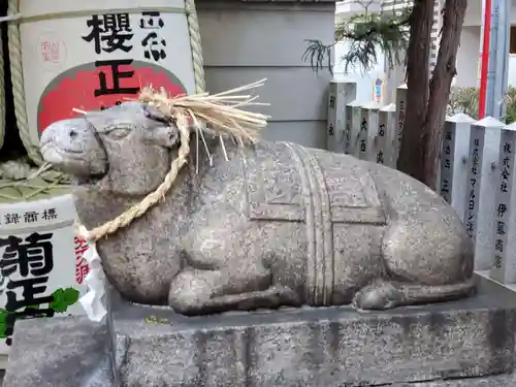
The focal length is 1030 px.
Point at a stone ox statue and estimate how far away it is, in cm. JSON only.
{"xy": [258, 220], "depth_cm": 256.0}
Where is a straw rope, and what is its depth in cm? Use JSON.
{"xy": [180, 115], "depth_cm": 259.3}
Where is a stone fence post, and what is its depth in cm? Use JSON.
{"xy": [482, 188], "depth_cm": 471.6}
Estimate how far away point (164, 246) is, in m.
2.555
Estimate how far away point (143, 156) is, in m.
2.537
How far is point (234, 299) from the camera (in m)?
2.563
